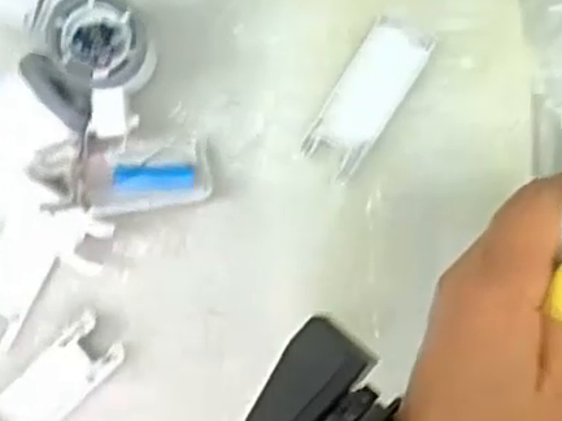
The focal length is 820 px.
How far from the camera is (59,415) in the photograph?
55.4 cm

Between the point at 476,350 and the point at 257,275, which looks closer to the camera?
the point at 476,350

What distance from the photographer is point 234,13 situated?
534mm

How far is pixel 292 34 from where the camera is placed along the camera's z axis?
1.713ft

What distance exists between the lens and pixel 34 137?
0.559m

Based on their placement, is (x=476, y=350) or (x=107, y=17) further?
(x=107, y=17)

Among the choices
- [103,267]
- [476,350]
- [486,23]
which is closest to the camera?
[476,350]

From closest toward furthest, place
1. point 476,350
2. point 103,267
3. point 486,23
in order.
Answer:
point 476,350 → point 486,23 → point 103,267

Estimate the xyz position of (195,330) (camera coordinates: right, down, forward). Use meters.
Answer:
(-0.055, 0.079, 0.536)

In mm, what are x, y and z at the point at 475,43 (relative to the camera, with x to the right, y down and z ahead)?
(118, -101, 494)

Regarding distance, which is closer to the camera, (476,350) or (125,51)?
(476,350)

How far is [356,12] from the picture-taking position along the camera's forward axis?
0.512 meters

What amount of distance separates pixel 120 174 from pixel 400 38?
19.0 centimetres

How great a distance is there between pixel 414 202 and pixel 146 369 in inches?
8.20

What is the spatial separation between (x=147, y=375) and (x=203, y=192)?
127mm

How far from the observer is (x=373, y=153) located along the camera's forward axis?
0.507m

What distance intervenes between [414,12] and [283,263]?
0.575 feet

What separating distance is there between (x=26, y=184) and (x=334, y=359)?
1.123ft

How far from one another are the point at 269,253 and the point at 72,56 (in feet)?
0.550

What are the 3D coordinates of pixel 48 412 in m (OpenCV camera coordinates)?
(-0.155, 0.136, 0.556)

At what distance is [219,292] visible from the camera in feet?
1.748

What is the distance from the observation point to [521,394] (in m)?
0.248

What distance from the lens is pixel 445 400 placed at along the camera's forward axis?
264mm
